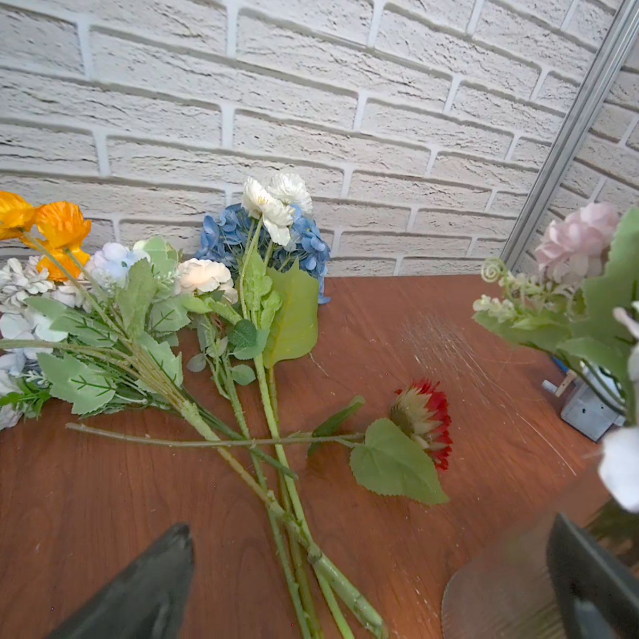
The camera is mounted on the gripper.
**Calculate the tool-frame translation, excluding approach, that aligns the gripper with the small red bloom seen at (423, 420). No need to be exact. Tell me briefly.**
You'd move 47 millimetres right and 139 millimetres down.

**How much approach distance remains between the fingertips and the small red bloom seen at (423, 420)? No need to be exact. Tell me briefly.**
It's 206 millimetres.

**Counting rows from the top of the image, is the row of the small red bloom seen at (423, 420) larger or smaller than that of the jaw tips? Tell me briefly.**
The row number is smaller for the small red bloom seen at (423, 420).

